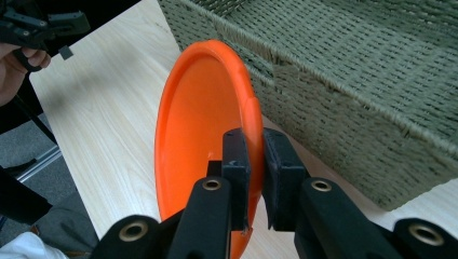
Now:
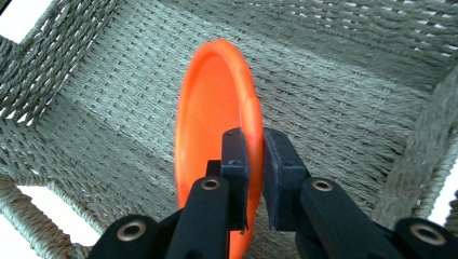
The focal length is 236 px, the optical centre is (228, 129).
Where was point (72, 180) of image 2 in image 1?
hidden
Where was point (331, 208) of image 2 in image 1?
on the gripper
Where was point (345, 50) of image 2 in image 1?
[442, 38]
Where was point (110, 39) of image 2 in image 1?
[254, 6]
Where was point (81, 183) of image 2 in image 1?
hidden
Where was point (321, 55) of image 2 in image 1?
[421, 39]
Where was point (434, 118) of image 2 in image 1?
out of view
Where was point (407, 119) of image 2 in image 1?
out of view
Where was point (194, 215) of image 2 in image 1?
on the gripper
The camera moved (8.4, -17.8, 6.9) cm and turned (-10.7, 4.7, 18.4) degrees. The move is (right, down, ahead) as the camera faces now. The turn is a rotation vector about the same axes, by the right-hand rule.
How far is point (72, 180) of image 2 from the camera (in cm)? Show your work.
Match in image 1: hidden, so can't triangulate
Estimated depth ~ 21.3 cm
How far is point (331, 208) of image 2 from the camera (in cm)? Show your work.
Match in image 1: it moves with the camera, so can't triangulate
Estimated depth ~ 5.8 cm
